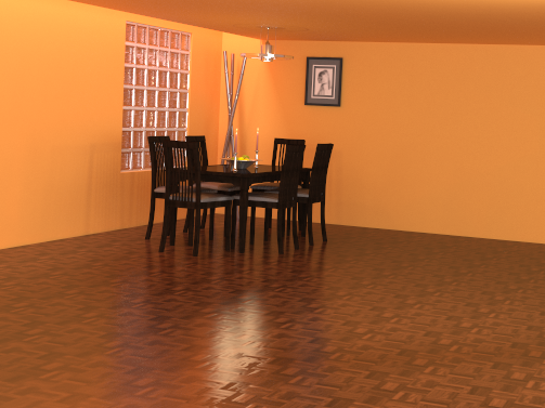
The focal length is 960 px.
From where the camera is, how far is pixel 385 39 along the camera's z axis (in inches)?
330

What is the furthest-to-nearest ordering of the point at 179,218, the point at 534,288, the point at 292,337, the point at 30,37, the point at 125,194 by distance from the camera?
the point at 179,218, the point at 125,194, the point at 30,37, the point at 534,288, the point at 292,337

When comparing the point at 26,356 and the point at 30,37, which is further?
the point at 30,37

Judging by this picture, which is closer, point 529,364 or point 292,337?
point 529,364

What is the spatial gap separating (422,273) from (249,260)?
46.9 inches

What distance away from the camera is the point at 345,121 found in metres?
8.92

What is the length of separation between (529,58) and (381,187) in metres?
1.77

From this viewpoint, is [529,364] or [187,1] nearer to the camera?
[529,364]

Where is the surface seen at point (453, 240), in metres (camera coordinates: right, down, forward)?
(1.55, 0.32, 8.18)

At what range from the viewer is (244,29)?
814 centimetres

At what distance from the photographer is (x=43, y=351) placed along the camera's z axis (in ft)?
13.4

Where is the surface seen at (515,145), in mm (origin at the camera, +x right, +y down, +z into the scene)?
(2120, -511, 8264)

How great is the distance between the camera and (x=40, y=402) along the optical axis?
3.41 meters

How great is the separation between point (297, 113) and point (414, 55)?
1262 millimetres

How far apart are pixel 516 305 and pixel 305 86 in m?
4.16

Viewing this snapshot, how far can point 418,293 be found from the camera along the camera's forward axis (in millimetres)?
5671

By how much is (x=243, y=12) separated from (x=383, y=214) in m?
2.86

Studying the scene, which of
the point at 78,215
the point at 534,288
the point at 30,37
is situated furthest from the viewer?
the point at 78,215

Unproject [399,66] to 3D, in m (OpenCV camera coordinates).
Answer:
(1.15, -1.25, 8.65)

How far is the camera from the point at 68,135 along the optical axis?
733cm

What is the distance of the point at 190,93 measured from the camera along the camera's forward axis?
892 cm

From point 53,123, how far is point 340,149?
287 centimetres

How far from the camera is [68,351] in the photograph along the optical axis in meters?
4.10
